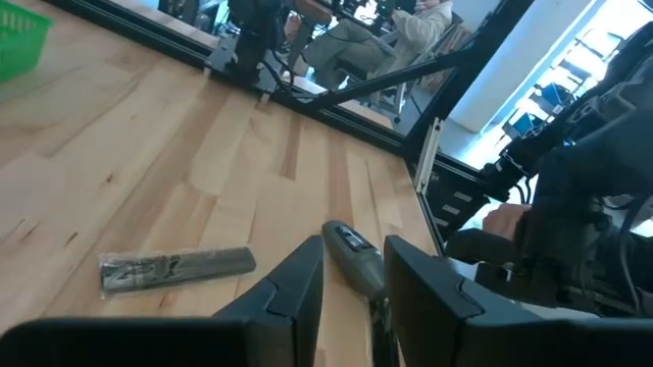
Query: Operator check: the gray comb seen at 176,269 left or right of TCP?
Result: left
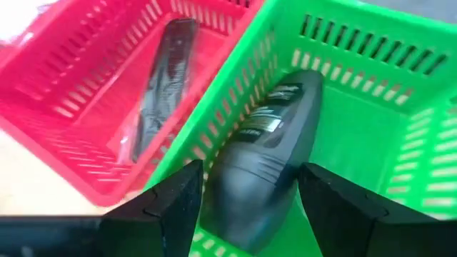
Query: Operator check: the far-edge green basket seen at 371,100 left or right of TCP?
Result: right
